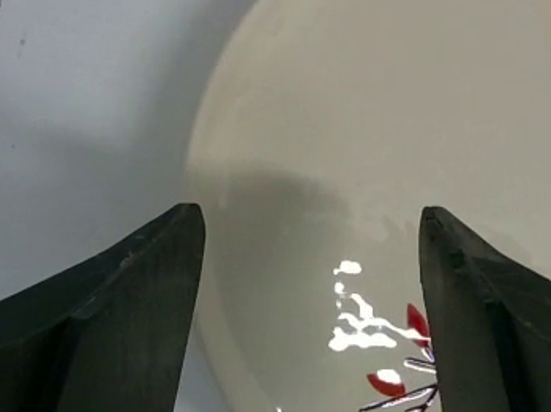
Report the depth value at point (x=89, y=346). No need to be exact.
9 centimeters
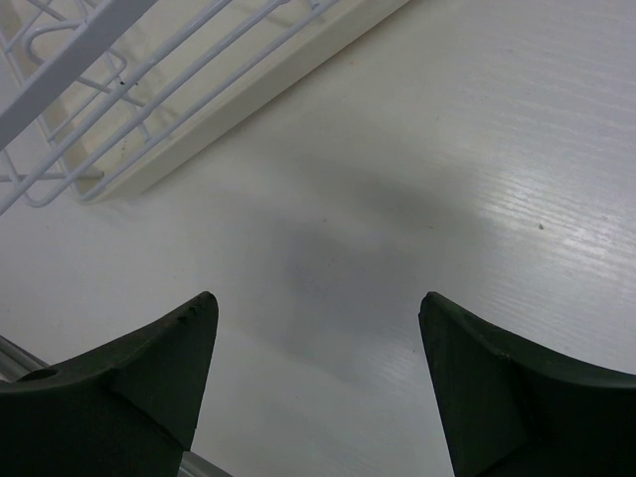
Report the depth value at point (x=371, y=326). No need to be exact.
23 centimeters
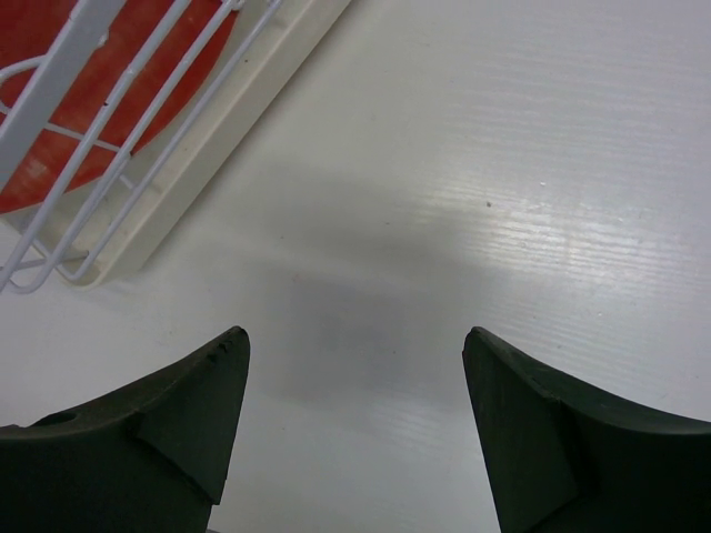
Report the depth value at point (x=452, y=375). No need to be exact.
24 centimeters
